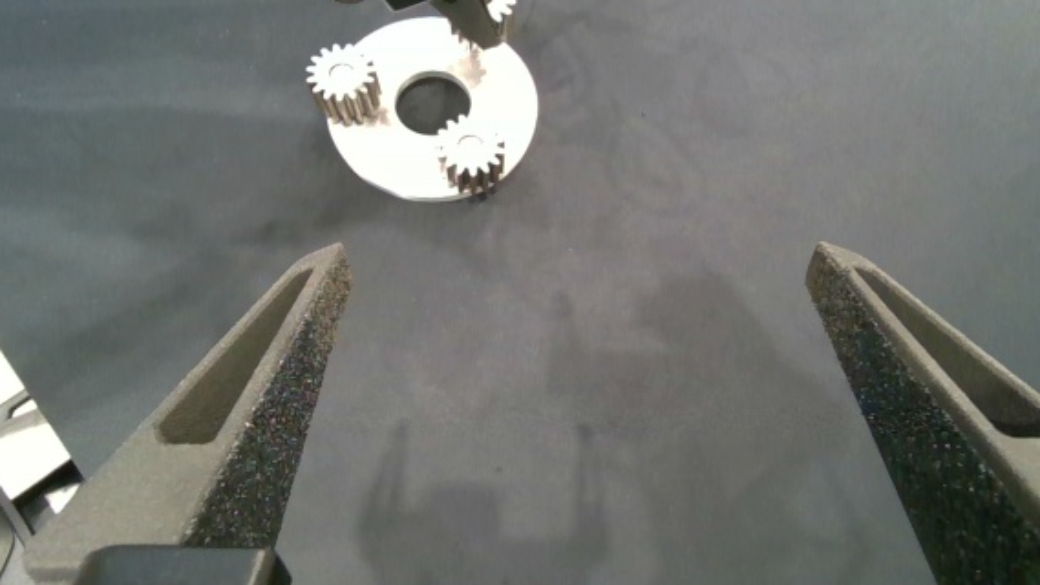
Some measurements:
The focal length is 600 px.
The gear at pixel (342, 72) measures 4 cm across.
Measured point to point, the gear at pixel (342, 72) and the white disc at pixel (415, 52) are 6 cm apart.
